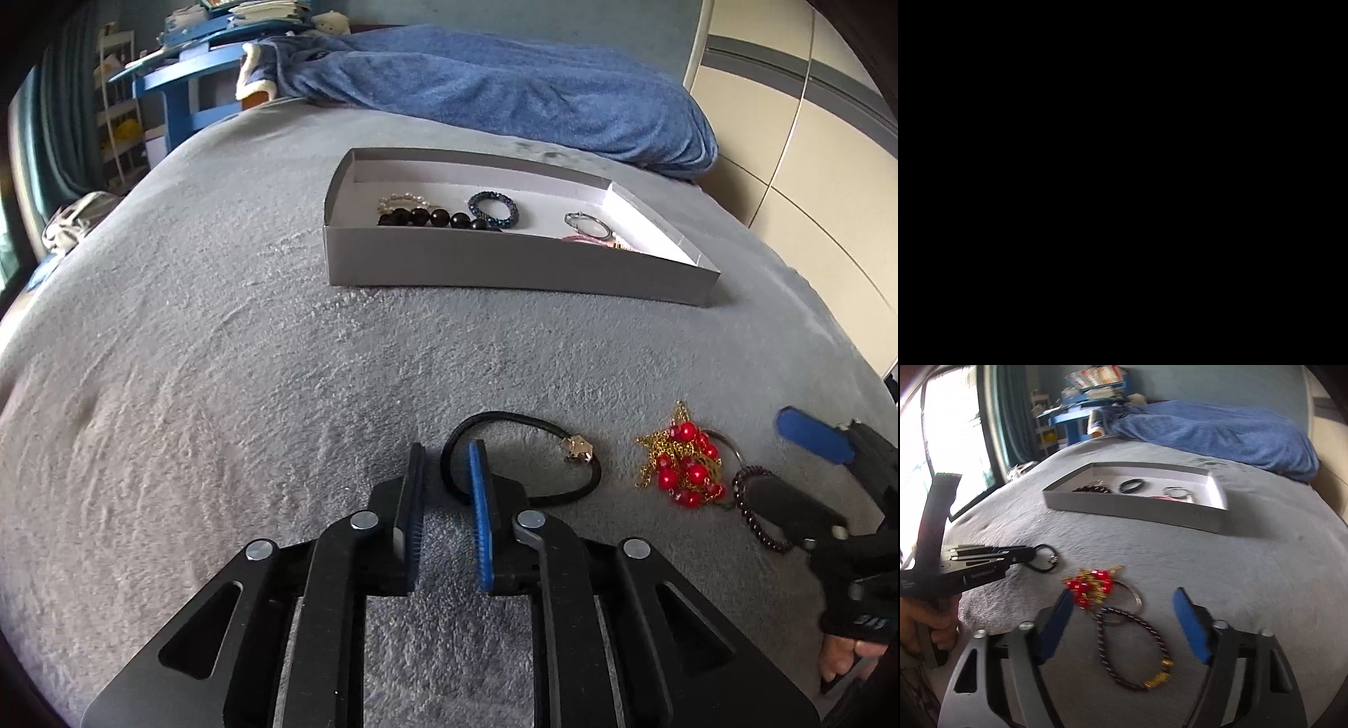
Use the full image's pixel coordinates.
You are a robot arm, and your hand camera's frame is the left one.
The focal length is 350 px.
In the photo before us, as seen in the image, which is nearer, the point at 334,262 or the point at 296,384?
the point at 296,384

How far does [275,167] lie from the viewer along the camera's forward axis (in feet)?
1.029

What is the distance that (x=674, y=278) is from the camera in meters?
0.206

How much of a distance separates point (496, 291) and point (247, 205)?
231 mm

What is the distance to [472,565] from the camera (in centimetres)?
9.8

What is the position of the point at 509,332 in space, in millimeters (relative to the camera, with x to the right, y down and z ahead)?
(31, -19, 173)

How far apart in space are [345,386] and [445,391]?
4.2cm

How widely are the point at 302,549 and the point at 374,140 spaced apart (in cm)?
51.6

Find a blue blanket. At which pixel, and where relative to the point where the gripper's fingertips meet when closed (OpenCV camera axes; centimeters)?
(504, 90), offset (14.3, -75.1, 53.0)

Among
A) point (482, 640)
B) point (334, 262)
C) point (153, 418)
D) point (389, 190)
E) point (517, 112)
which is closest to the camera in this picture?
point (482, 640)

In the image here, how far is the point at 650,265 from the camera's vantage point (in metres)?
0.193

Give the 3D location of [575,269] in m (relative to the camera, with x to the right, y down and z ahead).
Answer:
(0.075, -0.060, 0.190)

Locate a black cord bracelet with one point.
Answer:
[528, 447]

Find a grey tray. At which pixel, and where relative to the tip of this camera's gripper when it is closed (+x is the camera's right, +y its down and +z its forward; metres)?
(504,269), offset (0.031, -0.090, 0.052)

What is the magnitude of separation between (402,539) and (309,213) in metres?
0.249

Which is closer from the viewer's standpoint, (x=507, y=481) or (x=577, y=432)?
(x=507, y=481)

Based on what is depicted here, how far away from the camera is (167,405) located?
0.113 m

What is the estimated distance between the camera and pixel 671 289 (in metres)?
0.215

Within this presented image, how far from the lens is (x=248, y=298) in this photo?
0.535ft

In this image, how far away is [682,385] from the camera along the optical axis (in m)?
0.167
